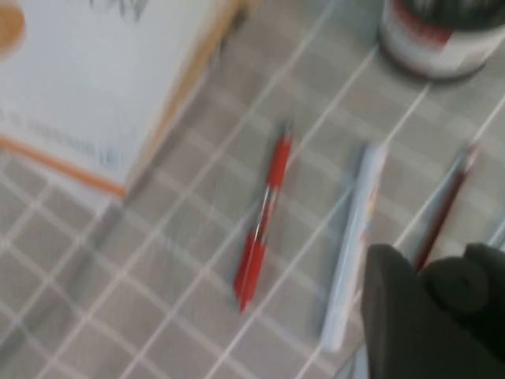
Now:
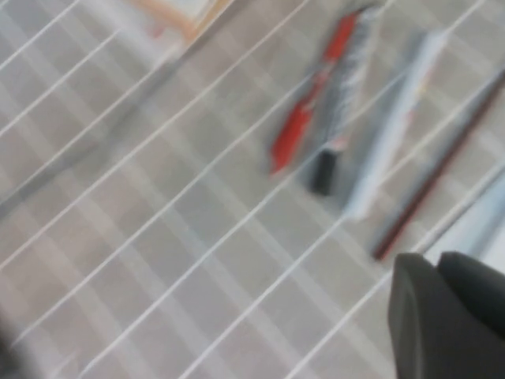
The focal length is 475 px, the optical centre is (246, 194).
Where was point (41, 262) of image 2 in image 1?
out of view
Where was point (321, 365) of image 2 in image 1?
out of view
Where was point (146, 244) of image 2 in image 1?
out of view
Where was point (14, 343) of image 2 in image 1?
out of view
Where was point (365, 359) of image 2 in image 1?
out of view
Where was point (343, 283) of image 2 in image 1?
out of view
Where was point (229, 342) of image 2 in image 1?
out of view
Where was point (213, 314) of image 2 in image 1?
out of view
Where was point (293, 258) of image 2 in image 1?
out of view
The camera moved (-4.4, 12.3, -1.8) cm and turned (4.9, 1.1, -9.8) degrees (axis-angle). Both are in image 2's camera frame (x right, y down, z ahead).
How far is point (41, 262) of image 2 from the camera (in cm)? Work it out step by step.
Same point in image 1: out of view, so can't triangulate
Depth ≈ 34.3 cm
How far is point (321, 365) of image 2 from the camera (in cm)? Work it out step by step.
Same point in image 1: out of view, so can't triangulate
Depth ≈ 30.8 cm
